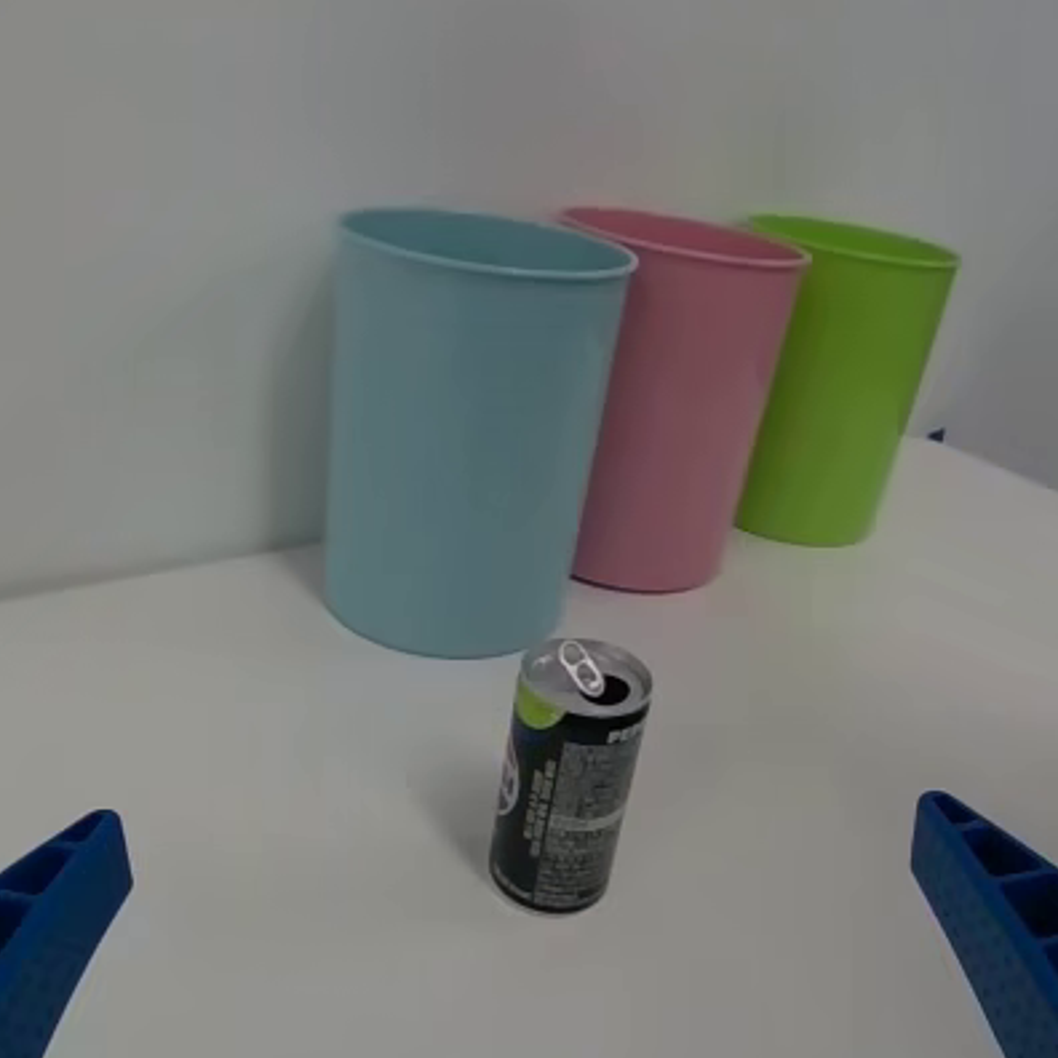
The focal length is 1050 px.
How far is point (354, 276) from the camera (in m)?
0.533
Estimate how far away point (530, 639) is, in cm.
61.7
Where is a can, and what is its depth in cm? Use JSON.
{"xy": [570, 773], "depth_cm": 40.0}
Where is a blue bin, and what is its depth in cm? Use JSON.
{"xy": [466, 428], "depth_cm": 54.0}
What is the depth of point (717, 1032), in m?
0.388
